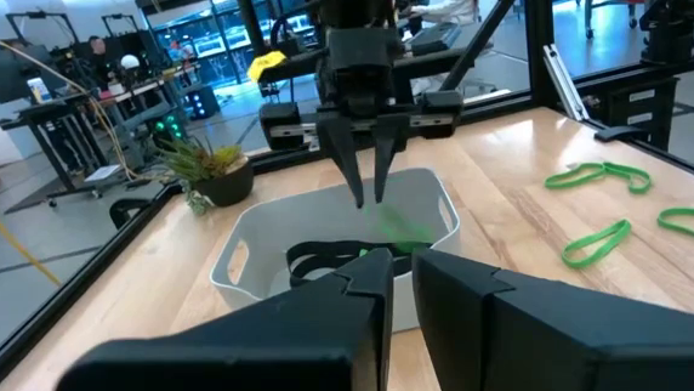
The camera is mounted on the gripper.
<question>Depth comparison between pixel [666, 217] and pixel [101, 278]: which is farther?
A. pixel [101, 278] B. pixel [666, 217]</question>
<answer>A. pixel [101, 278]</answer>
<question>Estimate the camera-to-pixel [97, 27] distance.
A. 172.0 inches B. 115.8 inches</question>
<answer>A. 172.0 inches</answer>
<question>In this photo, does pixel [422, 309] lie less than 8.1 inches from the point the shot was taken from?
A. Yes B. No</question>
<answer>A. Yes</answer>
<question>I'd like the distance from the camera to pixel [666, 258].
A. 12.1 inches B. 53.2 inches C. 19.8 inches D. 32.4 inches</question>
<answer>A. 12.1 inches</answer>
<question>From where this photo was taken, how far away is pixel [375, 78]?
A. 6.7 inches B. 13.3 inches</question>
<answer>B. 13.3 inches</answer>
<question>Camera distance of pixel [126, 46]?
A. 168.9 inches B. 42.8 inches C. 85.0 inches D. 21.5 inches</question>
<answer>A. 168.9 inches</answer>
